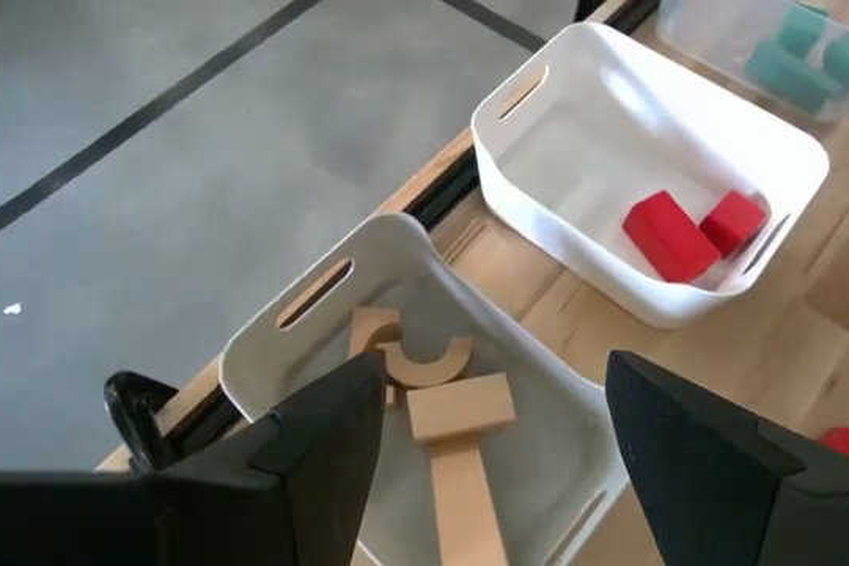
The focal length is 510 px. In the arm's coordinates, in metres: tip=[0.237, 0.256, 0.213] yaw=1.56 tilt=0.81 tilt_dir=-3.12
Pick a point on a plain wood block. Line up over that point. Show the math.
Plain wood block: pixel (461, 407)
Where the gripper would land: (492, 483)
Offset right in the image ≈ -0.018 m
Offset up in the image ≈ 0.040 m
Image right, in the arm's axes = (cos(yaw), sin(yaw)) = (cos(1.56), sin(1.56)) = (0.011, 1.000)
Image up, in the arm's axes = (-sin(yaw), cos(yaw)) = (-1.000, 0.011)
Move = offset right × image right + offset up × image up = -0.018 × (0.011, 1.000) + 0.040 × (-1.000, 0.011) = (-0.040, -0.018) m
Goal = tip + move = (0.237, 0.256) + (-0.040, -0.018) = (0.197, 0.238) m
Length of the move = √((-0.040)² + (-0.018)²) = 0.044 m
Lined up before moving (within 0.02 m)? 0.044 ≥ 0.02, so no
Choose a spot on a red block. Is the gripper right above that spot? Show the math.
Red block: pixel (678, 249)
Where the gripper would land: (492, 483)
Offset right in the image ≈ 0.130 m
Offset up in the image ≈ 0.145 m
Image right, in the arm's axes = (cos(yaw), sin(yaw)) = (cos(1.56), sin(1.56)) = (0.011, 1.000)
Image up, in the arm's axes = (-sin(yaw), cos(yaw)) = (-1.000, 0.011)
Move = offset right × image right + offset up × image up = 0.130 × (0.011, 1.000) + 0.145 × (-1.000, 0.011) = (-0.144, 0.132) m
Goal = tip + move = (0.237, 0.256) + (-0.144, 0.132) = (0.093, 0.388) m
Length of the move = √((-0.144)² + 0.132²) = 0.195 m
Lined up (within 0.02 m)? 0.195 ≥ 0.02, so no
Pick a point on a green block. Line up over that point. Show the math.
Green block: pixel (779, 71)
Where the gripper would land: (492, 483)
Offset right in the image ≈ 0.247 m
Offset up in the image ≈ 0.315 m
Image right, in the arm's axes = (cos(yaw), sin(yaw)) = (cos(1.56), sin(1.56)) = (0.011, 1.000)
Image up, in the arm's axes = (-sin(yaw), cos(yaw)) = (-1.000, 0.011)
Move = offset right × image right + offset up × image up = 0.247 × (0.011, 1.000) + 0.315 × (-1.000, 0.011) = (-0.312, 0.250) m
Goal = tip + move = (0.237, 0.256) + (-0.312, 0.250) = (-0.075, 0.506) m
Length of the move = √((-0.312)² + 0.250²) = 0.400 m
Lined up before moving (within 0.02 m)? 0.400 ≥ 0.02, so no
